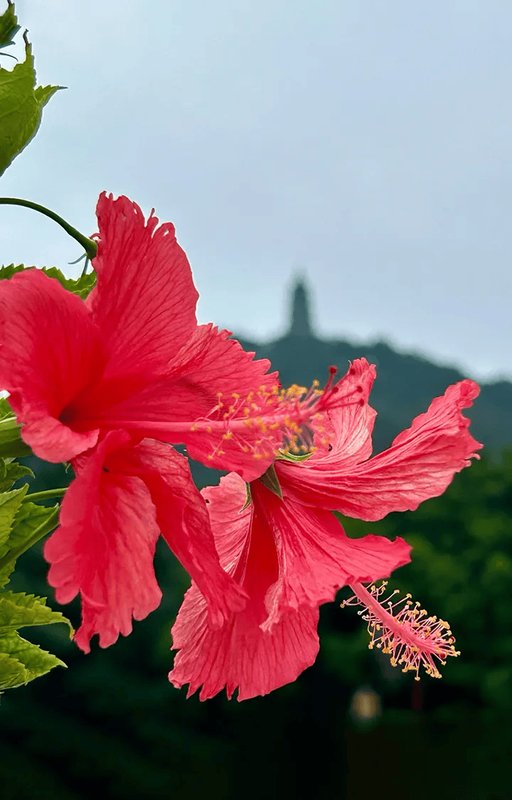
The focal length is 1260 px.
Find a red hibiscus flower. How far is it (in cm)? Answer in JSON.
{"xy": [320, 548], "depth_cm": 35.3}
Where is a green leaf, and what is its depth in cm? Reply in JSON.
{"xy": [72, 284], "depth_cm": 40.4}
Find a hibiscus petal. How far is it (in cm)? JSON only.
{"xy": [244, 627], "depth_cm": 35.7}
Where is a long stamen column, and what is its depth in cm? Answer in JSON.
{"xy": [403, 629], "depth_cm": 38.7}
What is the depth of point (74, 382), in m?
0.34
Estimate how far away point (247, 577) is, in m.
0.37
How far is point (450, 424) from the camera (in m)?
0.36
